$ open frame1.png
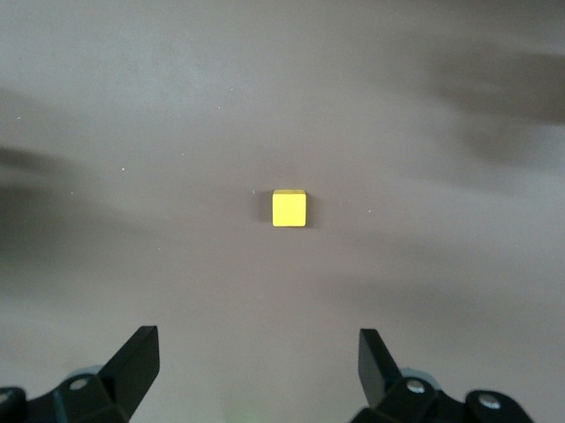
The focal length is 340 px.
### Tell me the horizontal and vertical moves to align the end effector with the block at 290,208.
22 mm right, then 25 mm up

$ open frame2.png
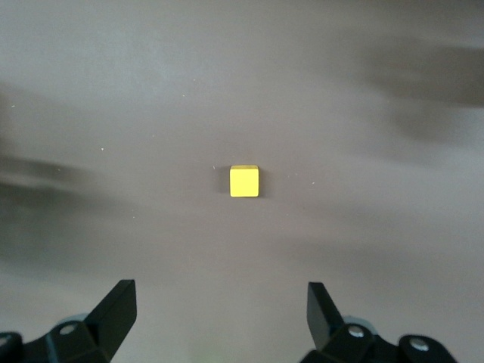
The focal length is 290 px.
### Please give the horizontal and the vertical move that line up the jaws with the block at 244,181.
15 mm right, then 20 mm up

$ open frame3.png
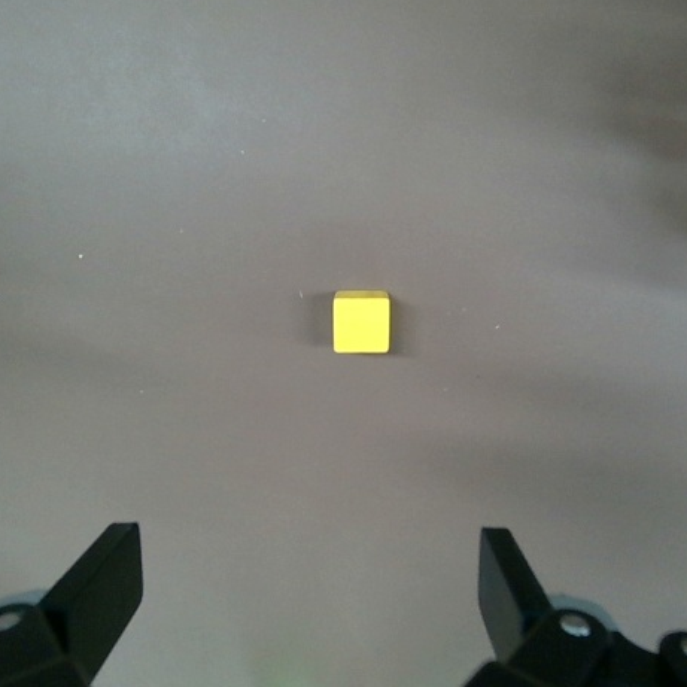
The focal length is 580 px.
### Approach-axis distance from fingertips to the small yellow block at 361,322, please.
356 mm

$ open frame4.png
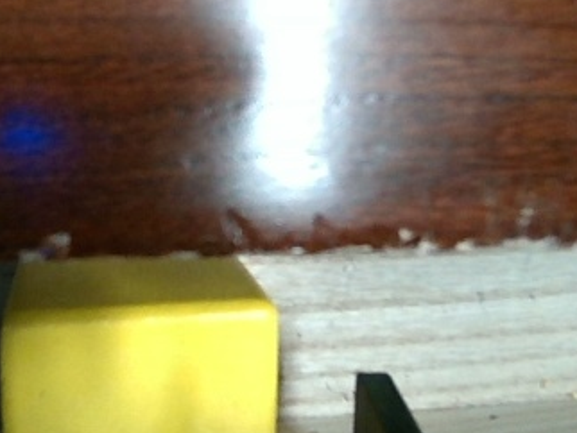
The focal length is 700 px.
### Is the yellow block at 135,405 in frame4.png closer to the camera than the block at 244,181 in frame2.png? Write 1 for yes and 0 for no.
1

